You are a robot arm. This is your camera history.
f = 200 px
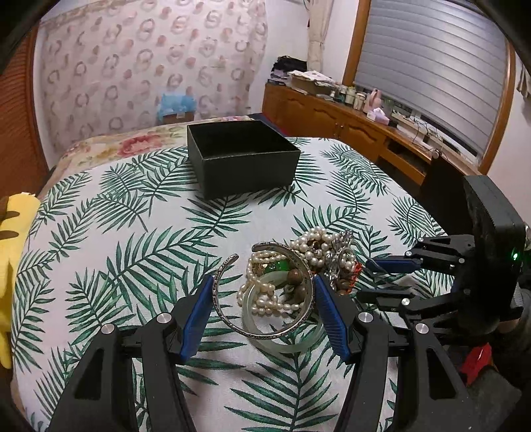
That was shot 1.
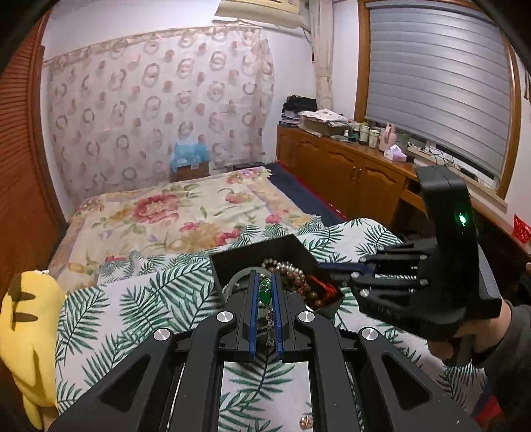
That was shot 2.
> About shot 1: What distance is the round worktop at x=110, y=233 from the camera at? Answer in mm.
183
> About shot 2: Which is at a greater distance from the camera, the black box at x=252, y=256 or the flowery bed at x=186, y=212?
flowery bed
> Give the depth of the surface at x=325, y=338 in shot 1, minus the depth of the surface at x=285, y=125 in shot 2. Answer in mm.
-1902
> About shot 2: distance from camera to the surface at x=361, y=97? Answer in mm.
1498
